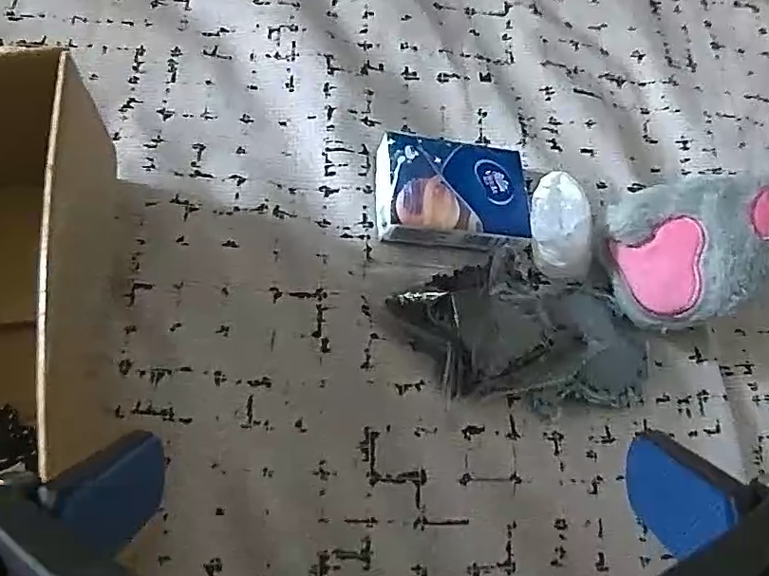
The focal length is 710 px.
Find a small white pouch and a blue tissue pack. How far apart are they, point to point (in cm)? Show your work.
Small white pouch: at (561, 221), depth ~ 31.7 cm
Blue tissue pack: at (451, 201), depth ~ 32.5 cm
Offset across the image ~ 5.1 cm
Depth offset = 32.5 - 31.7 = 0.8 cm
Distance = sqrt(offset across the image**2 + depth offset**2) = sqrt(5.1**2 + 0.8**2) = 5.2 cm
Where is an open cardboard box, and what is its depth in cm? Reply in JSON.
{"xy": [81, 242], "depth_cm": 23.8}
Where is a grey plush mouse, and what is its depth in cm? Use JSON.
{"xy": [697, 252], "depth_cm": 28.6}
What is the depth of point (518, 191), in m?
0.339
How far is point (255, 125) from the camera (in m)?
0.354
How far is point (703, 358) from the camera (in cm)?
33.6
